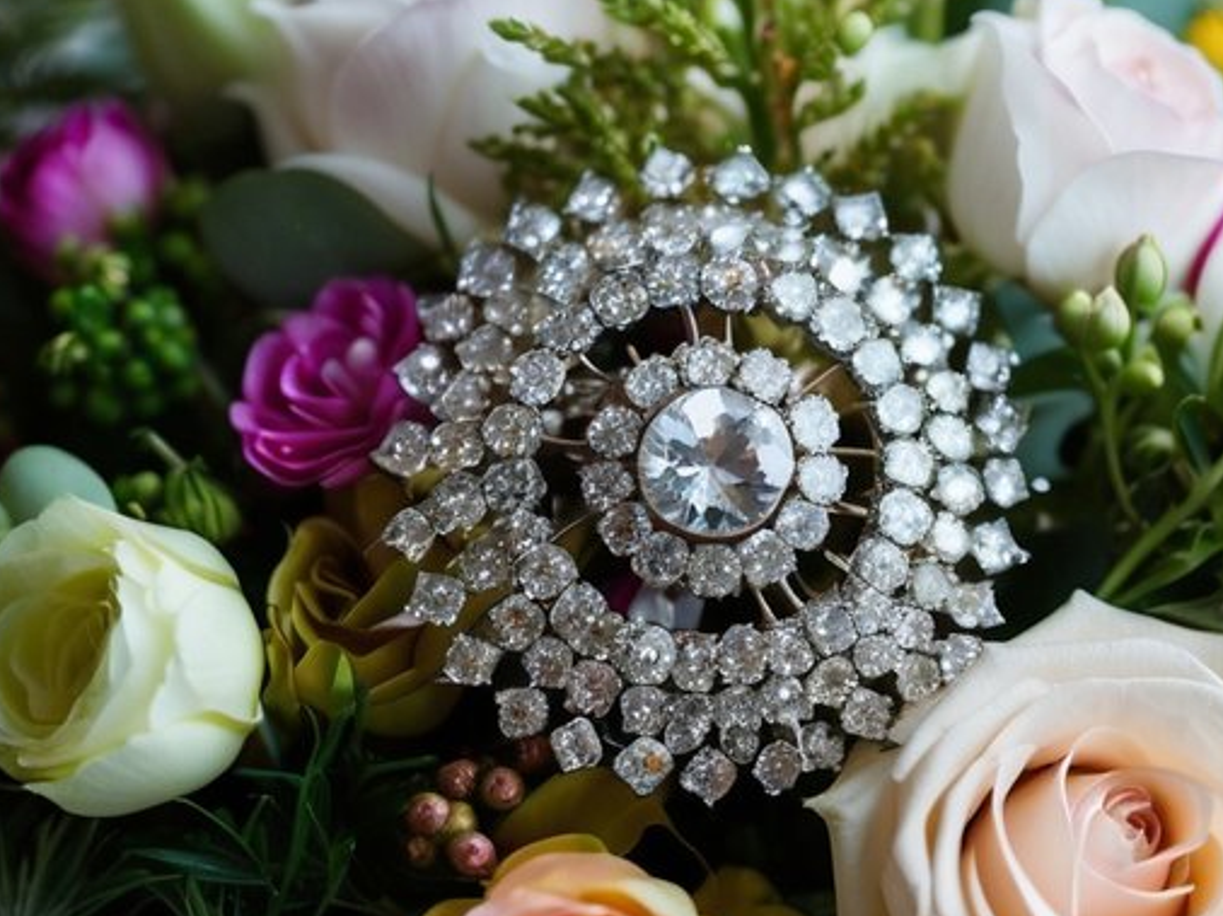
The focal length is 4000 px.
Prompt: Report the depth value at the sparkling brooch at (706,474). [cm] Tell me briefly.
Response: Relative to the camera, the sparkling brooch at (706,474) sits at a depth of 48.6 cm.

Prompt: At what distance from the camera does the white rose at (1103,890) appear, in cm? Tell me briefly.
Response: The z-distance from the camera to the white rose at (1103,890) is 47.1 cm.

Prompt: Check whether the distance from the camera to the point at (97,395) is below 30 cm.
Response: no

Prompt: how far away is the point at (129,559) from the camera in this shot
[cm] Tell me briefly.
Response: From the lens, the point at (129,559) is about 48.5 cm away.

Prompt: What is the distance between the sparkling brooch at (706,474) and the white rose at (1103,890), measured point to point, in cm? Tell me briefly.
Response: Between the sparkling brooch at (706,474) and the white rose at (1103,890), the distance is 6.9 cm.

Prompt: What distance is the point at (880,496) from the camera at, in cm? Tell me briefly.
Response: The estimated depth of the point at (880,496) from the camera is 48.9 cm.

